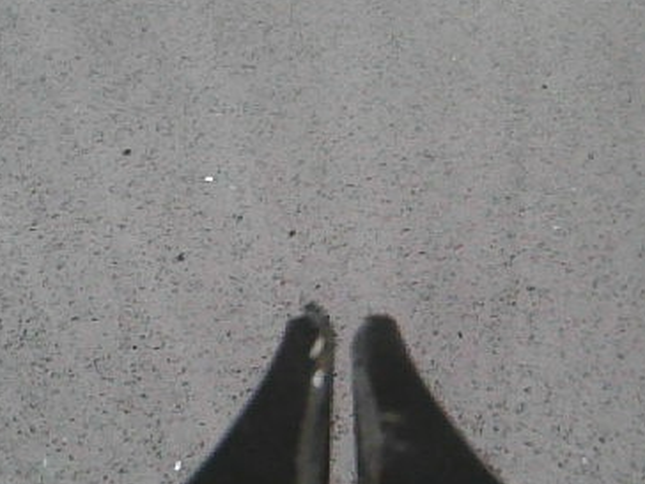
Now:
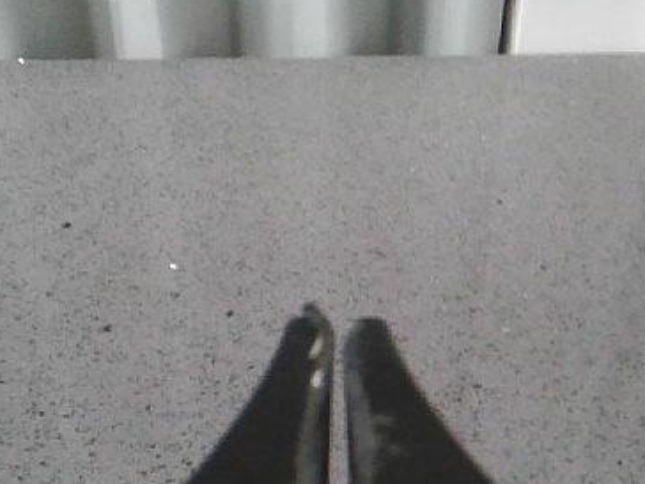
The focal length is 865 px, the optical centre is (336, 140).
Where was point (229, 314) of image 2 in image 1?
[291, 234]
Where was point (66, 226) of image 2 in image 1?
[126, 152]
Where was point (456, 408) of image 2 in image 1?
[511, 312]
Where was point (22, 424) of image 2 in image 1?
[119, 359]
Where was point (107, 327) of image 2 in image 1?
[180, 256]
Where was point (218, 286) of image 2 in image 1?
[277, 204]
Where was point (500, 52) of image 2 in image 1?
out of view
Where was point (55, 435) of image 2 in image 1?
[150, 367]
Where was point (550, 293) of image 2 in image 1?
[597, 184]
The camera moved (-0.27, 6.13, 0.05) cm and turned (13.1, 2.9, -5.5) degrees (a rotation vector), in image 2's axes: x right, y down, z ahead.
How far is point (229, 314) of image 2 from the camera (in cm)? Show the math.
Same point in image 1: (291, 234)
Lens distortion: small
Without the rotation = (291, 234) rotated by (-13.1, -2.9, 5.5) degrees = (224, 436)
Parallax in y = 436 - 314 = 122 px
Pixels from centre = 436 - 140 = 296 px
Depth = (focal length * move down - pixels from centre * move ahead) / parallax = (865 * 6.13 - 296 * 0.05) / 122 = (5302.45 - 14.8) / 122 = 5287.65 / 122 = 43.3 cm
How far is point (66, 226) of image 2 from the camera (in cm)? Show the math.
Same point in image 1: (126, 152)
Lens distortion: small
Without the rotation = (126, 152) rotated by (-13.1, -2.9, 5.5) degrees = (62, 332)
Parallax in y = 332 - 226 = 106 px
Pixels from centre = 332 - 140 = 192 px
Depth = (focal length * move down - pixels from centre * move ahead) / parallax = (865 * 6.13 - 192 * 0.05) / 106 = (5302.45 - 9.6) / 106 = 5292.85 / 106 = 49.9 cm
